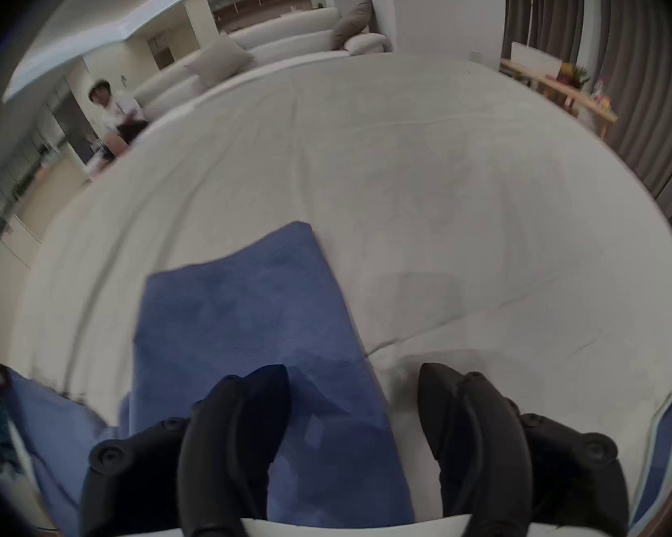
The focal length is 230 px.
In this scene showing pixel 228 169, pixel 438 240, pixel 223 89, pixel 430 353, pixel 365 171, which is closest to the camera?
pixel 430 353

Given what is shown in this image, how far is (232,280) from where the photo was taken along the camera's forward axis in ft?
0.479

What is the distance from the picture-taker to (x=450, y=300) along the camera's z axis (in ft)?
0.376

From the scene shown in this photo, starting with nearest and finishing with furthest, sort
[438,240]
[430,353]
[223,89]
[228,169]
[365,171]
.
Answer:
[430,353], [438,240], [365,171], [228,169], [223,89]

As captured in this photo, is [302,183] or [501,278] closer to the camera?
[501,278]

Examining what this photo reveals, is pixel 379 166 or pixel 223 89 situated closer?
pixel 379 166

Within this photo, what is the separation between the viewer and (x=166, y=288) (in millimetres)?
152

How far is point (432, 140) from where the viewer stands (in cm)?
18.3

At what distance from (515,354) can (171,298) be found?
22.8 centimetres

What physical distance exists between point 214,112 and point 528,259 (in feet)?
1.868

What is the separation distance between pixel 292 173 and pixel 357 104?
5.88 inches

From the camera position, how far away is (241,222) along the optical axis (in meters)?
0.169

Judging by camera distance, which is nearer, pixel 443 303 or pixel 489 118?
pixel 443 303

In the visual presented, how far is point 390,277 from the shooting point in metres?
0.127

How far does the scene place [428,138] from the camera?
184 mm

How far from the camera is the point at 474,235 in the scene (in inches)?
5.10

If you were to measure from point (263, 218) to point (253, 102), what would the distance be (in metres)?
0.332

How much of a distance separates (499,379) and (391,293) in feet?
0.249

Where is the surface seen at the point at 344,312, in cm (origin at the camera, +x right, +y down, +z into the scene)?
(0.5, 2.3, 12.2)

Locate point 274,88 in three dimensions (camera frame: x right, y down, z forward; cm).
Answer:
(-13.1, -36.7, 37.1)

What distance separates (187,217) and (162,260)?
0.048 meters

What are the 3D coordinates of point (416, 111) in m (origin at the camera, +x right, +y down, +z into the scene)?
(0.091, -0.182, 0.216)

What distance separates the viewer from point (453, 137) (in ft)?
0.597
